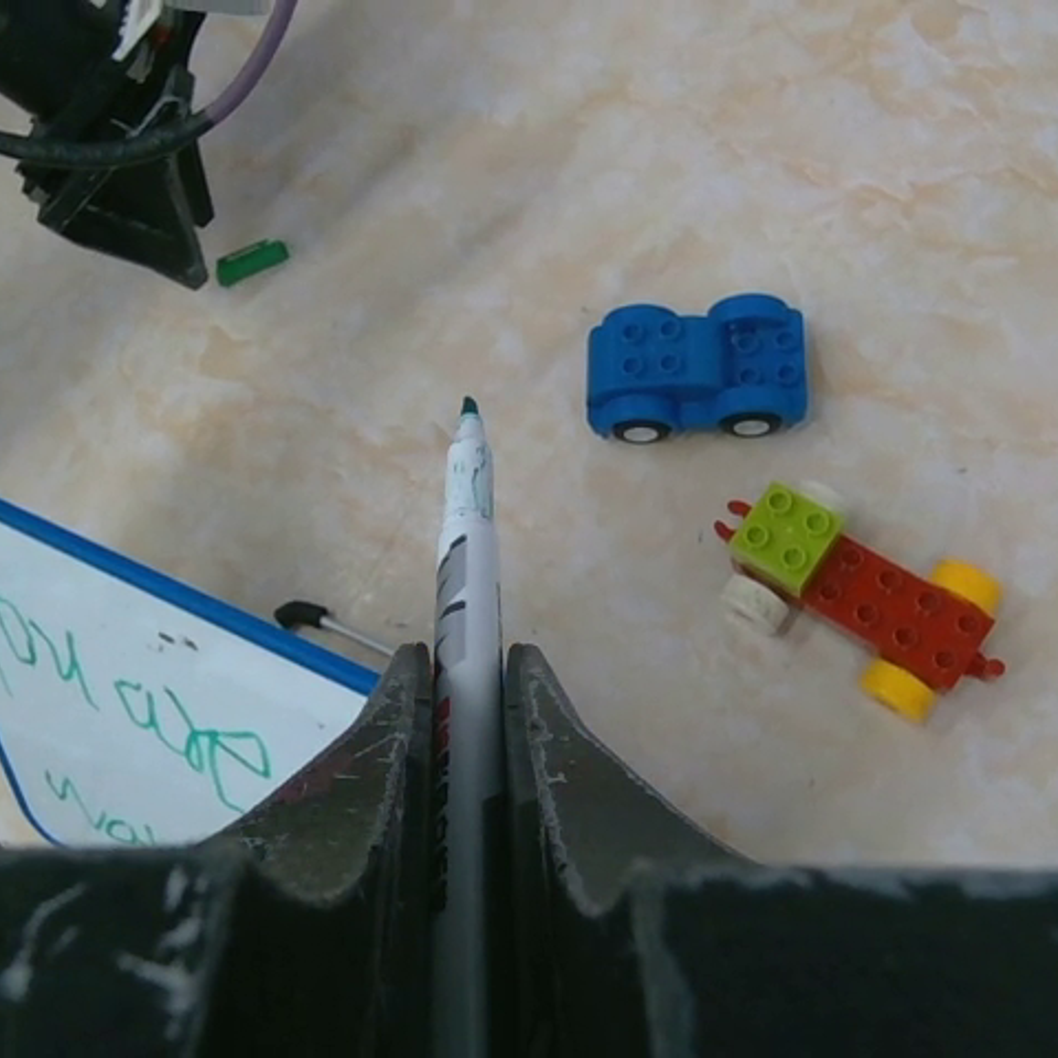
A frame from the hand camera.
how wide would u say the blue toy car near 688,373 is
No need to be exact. Approximately 2 inches.
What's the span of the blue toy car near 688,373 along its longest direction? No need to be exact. Approximately 4 inches.
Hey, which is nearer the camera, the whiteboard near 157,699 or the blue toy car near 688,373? The whiteboard.
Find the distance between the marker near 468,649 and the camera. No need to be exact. Approximately 5 inches.
